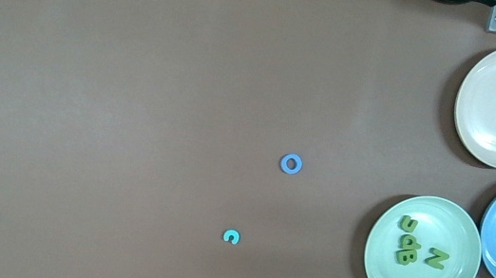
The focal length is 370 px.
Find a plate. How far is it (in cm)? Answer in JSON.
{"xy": [423, 246], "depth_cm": 61.8}
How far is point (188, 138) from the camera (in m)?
0.596
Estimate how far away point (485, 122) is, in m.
0.601
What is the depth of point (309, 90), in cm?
59.7
